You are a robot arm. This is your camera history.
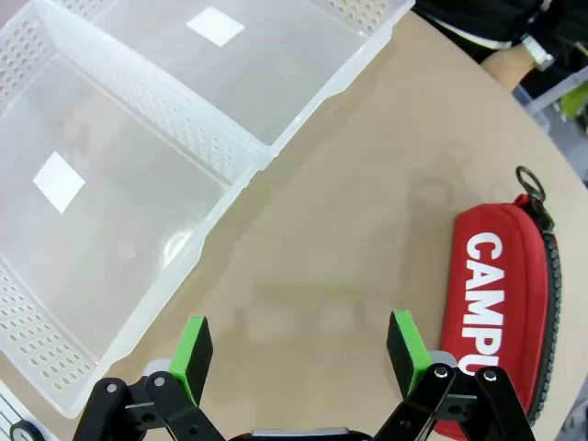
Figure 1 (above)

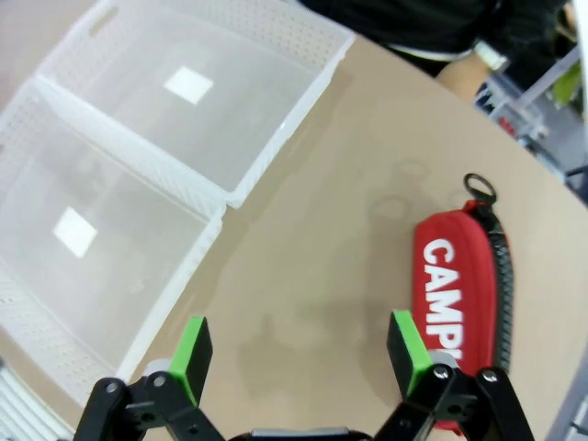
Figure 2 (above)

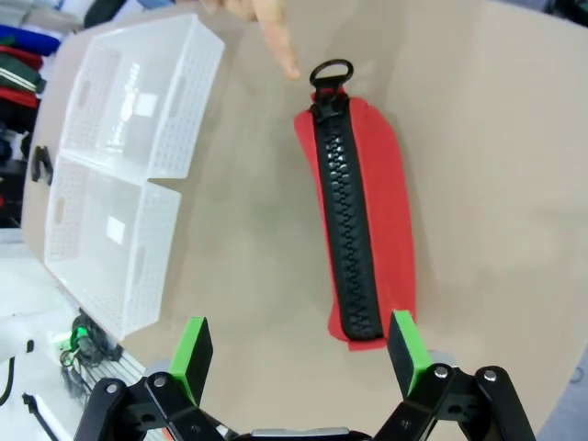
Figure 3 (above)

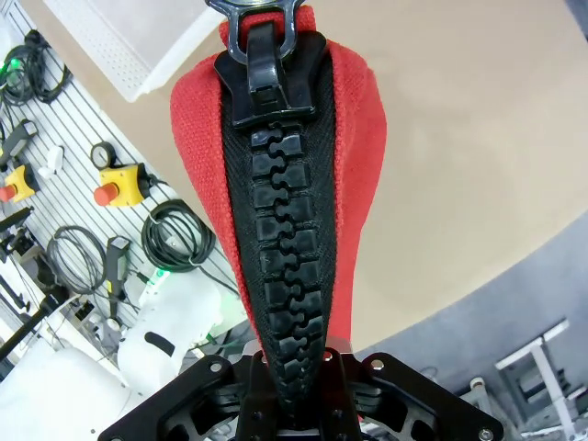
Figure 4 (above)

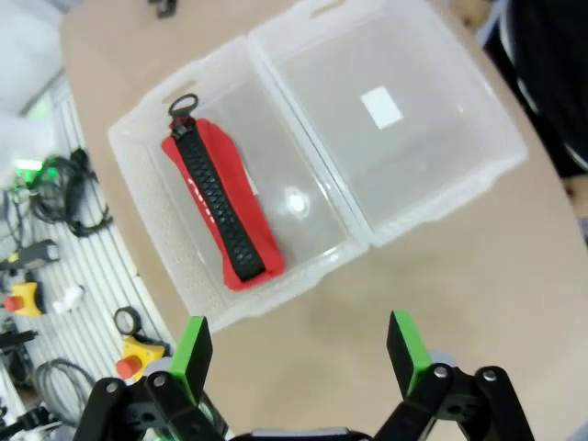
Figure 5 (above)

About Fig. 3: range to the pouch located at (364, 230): 22.7 cm
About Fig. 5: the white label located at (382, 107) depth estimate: 39.8 cm
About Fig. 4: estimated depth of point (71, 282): 78.4 cm
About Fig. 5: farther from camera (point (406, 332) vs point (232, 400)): point (232, 400)
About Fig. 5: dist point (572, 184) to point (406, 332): 55.4 cm
